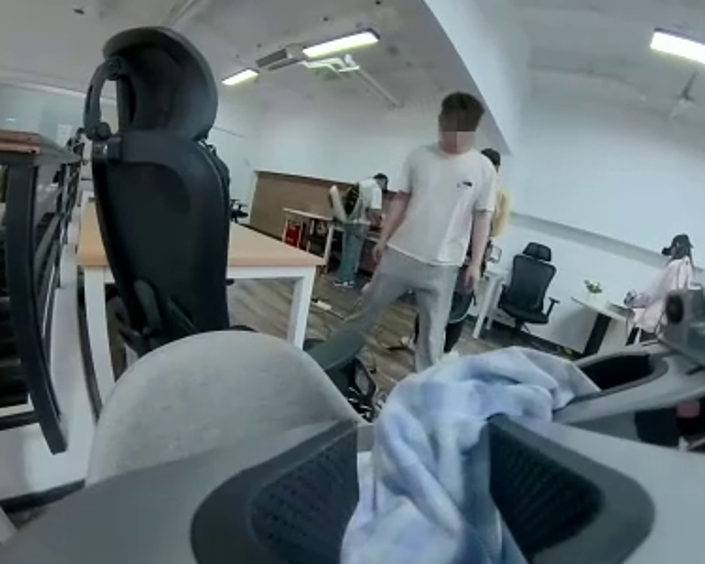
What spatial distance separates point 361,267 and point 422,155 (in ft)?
9.89

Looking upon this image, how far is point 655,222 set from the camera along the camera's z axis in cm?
179.4

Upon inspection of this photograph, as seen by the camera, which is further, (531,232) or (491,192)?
(531,232)

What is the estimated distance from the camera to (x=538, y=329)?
2.68 metres

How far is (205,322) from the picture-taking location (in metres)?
0.43

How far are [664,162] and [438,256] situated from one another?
2.90 meters

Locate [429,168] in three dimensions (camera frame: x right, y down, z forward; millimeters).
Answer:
(355, -558, 1284)

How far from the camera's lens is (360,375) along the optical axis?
4.796ft

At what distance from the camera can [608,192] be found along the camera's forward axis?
6.862 ft

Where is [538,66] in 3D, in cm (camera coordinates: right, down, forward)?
(181.1, -233.2, 213.3)

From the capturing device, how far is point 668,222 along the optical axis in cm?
170.0

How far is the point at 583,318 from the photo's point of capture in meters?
2.36

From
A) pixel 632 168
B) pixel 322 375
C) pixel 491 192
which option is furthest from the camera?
pixel 632 168

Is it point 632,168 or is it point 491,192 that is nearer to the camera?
point 491,192

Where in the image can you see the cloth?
[437,529]

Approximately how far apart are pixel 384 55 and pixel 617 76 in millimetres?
2658

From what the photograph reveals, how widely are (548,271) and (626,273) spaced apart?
884 mm

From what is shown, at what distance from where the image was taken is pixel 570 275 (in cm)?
243.8
